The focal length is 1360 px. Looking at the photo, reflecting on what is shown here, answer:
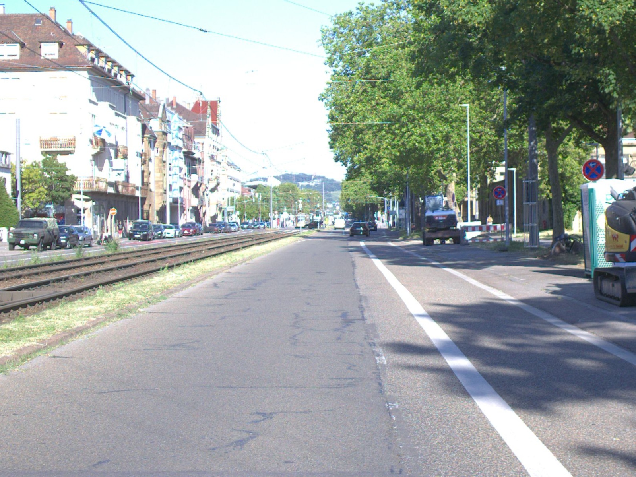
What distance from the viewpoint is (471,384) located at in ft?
42.4

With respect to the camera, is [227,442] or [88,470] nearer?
[88,470]

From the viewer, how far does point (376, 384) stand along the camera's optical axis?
12.8m

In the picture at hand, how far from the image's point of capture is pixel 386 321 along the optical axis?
2024cm

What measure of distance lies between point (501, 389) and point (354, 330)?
6.21 metres

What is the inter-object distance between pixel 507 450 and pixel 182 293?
17708mm

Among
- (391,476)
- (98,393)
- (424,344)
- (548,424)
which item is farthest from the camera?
(424,344)

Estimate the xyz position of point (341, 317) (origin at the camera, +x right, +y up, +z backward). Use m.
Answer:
(0.36, -1.21, -21.19)

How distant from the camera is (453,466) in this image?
8.54 m

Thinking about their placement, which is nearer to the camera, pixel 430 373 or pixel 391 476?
pixel 391 476

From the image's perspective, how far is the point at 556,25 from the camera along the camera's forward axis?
3197 centimetres

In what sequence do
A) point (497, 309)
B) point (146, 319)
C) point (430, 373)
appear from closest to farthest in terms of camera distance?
point (430, 373), point (146, 319), point (497, 309)

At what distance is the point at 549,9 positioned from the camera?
34727 mm

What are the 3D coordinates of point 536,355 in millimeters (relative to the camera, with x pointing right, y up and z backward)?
(2546, -1360, -15853)

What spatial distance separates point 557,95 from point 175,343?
27.7m

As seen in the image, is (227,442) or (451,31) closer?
(227,442)

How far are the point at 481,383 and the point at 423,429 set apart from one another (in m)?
2.99

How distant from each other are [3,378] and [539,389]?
5001 mm

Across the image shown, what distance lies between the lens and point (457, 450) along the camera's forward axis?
916 centimetres

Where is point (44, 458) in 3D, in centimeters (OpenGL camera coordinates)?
(-176, -141, -880)

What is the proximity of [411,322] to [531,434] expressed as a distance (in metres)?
10.1

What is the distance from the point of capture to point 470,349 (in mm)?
16307

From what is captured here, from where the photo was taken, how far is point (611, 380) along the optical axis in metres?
13.6
